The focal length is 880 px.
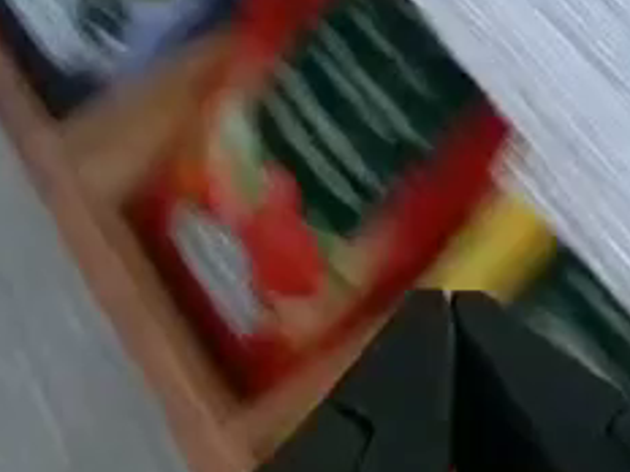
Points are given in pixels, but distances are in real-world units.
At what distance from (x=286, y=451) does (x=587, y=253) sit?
6.47 inches

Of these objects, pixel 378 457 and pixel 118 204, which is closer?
pixel 378 457

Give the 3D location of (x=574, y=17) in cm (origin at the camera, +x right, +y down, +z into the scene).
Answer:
(7.2, -6.1, 23.6)

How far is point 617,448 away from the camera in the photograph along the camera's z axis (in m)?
0.065

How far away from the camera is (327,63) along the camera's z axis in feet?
0.591

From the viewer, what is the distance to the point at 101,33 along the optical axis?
204mm

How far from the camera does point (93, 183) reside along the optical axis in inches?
7.80

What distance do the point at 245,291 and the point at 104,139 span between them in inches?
1.87

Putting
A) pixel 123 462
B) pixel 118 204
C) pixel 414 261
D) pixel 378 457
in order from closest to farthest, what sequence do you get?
pixel 378 457 < pixel 414 261 < pixel 118 204 < pixel 123 462

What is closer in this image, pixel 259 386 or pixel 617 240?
pixel 259 386

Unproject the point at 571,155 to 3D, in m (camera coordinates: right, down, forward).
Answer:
(0.067, -0.021, 0.224)

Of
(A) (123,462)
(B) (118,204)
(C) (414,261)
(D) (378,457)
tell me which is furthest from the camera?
(A) (123,462)

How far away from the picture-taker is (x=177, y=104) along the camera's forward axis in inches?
8.00

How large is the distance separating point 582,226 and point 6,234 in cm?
15.5

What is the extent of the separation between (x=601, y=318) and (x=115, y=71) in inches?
4.84

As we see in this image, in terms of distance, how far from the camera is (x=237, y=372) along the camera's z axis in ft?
0.625

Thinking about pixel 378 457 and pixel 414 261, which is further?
pixel 414 261

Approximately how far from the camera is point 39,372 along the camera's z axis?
9.16 inches

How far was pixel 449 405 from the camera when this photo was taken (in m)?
0.075

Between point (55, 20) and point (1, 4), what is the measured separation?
17mm

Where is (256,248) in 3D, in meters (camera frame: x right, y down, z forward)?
(-0.013, 0.002, 0.197)

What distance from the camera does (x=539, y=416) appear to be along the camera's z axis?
0.070 meters
